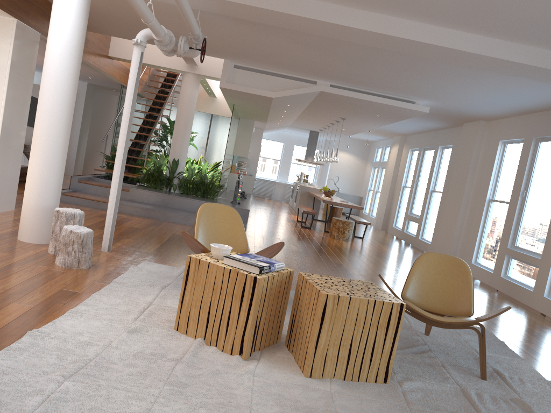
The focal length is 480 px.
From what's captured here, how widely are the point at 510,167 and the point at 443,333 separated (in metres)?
4.51

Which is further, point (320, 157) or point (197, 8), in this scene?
point (320, 157)

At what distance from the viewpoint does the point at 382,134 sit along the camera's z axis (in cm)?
1380

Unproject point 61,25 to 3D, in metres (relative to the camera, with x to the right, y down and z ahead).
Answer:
(-2.02, -1.71, 4.50)

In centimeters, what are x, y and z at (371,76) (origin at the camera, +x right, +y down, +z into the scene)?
(136, -185, 677)

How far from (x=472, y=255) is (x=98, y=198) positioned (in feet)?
21.0

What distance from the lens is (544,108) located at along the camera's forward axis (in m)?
6.69

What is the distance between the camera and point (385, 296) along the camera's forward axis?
301cm

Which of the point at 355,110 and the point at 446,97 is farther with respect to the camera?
the point at 355,110

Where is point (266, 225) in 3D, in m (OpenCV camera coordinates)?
(-0.19, 0.38, 9.65)

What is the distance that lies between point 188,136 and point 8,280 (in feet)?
18.7

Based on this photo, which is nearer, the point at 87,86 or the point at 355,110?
the point at 355,110

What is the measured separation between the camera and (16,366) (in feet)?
7.48

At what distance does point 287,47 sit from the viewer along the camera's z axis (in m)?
6.06

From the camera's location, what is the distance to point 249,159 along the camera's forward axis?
49.3ft

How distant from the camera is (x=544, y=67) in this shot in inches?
183

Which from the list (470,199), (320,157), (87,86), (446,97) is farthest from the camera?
(320,157)

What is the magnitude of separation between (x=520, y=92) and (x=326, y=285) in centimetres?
461

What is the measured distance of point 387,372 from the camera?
2937 millimetres

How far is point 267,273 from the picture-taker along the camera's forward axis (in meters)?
2.99

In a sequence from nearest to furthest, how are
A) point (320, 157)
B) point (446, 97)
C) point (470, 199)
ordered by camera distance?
1. point (446, 97)
2. point (470, 199)
3. point (320, 157)

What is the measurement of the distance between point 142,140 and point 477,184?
6.75 meters

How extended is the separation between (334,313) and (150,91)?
34.8 feet
